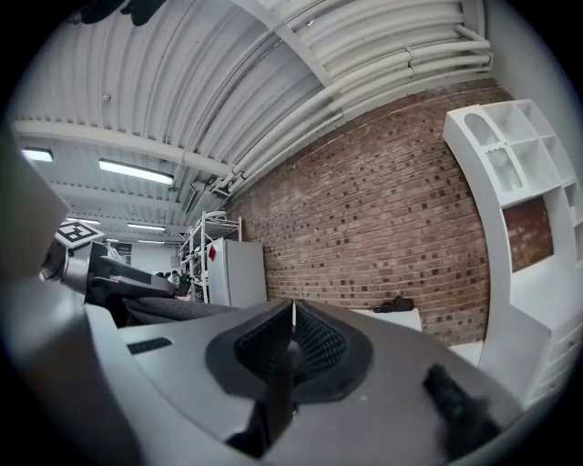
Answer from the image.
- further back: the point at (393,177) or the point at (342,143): point at (342,143)
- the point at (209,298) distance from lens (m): 1.50
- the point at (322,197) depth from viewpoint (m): 1.33
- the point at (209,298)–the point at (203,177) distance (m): 2.20
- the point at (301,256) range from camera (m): 1.42
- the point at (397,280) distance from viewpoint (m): 0.84
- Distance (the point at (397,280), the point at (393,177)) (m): 0.80
